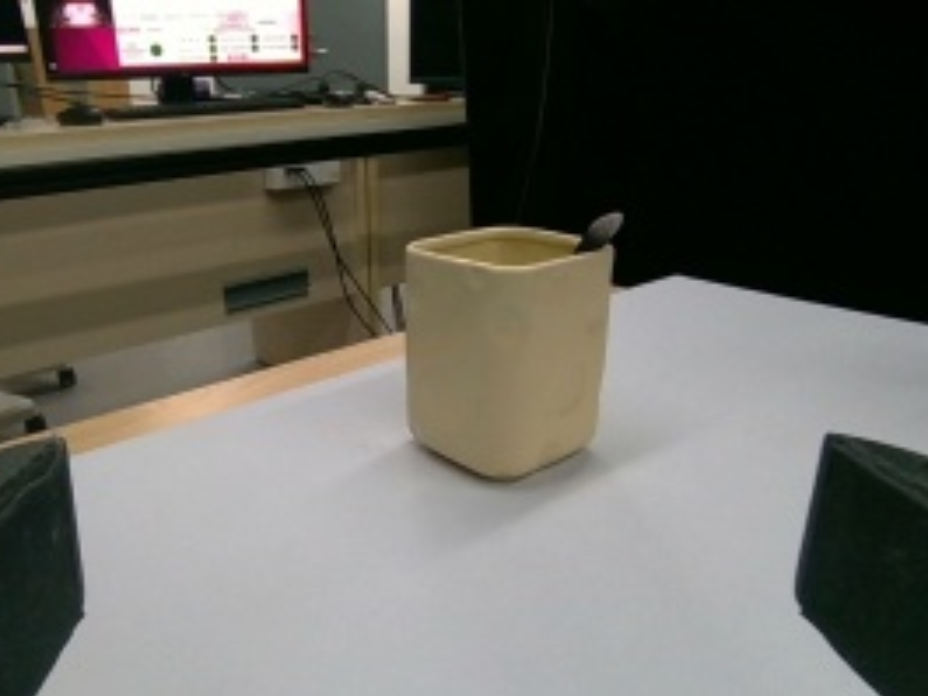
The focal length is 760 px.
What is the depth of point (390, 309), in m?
1.90
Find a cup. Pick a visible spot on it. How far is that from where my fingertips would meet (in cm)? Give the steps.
Where the fingertips would meet: at (420, 469), depth ≈ 11.4 cm
Cup: at (506, 344), depth ≈ 34.3 cm
Ahead = object depth - fingertip depth = 34.3 - 11.4 = 22.9 cm
Right of the fingertips ≈ 5.8 cm
Down from the fingertips ≈ -4.1 cm
Total distance = √(ahead² + right² + down²) = √(22.9² + 5.8² + (-4.1)²) = 24.0 cm
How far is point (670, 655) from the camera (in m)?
0.26
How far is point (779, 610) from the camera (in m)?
0.28
